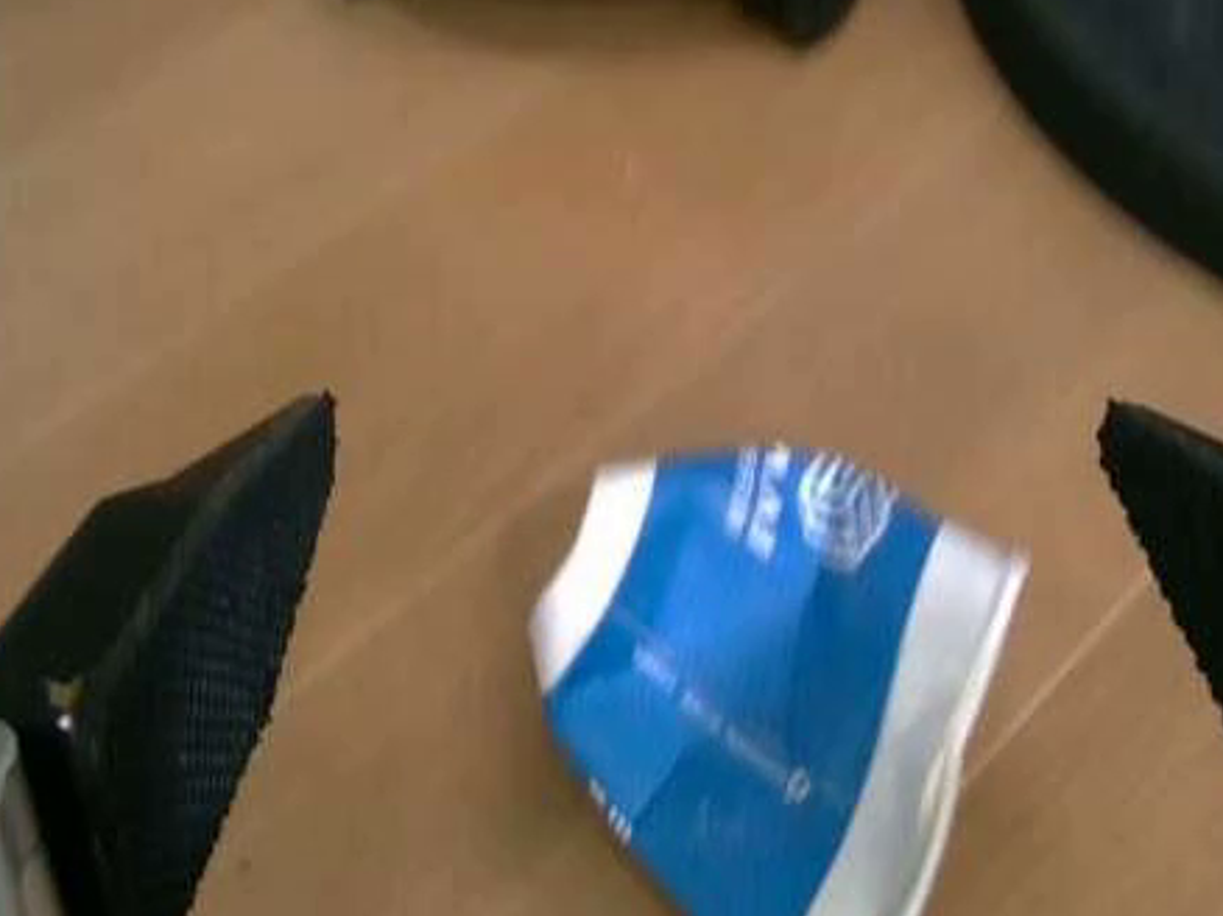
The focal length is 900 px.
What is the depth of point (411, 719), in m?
0.268
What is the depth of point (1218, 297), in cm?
30.4
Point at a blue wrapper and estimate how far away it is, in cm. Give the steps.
Location: (763, 638)
Edge pixels: (534, 641), (956, 782)
Size in pixels = sqrt((956 - 534)^2 + (782 - 641)^2) = 445 px
Real size: about 10.6 cm
Depth = focal length * real size / size in pixels = 900 * 10.6 / 445 = 21.4 cm
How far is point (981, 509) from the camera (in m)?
0.279
